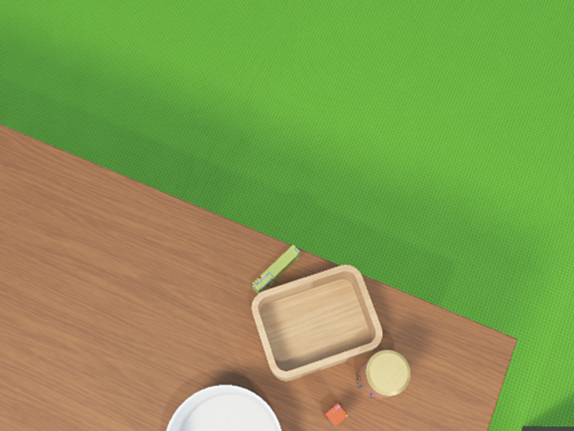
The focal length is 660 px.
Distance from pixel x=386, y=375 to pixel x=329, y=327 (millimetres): 158
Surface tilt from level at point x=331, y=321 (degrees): 0
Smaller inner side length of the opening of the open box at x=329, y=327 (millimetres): 102
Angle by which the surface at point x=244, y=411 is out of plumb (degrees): 90
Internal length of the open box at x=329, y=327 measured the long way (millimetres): 139
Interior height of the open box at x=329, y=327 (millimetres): 54
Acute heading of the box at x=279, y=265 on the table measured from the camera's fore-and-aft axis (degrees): 47
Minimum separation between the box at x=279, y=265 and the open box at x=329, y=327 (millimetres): 8
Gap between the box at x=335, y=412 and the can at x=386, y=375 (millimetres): 38
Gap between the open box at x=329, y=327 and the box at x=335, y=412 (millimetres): 49
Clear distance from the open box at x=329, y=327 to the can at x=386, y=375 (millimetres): 9
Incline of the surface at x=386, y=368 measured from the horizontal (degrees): 0
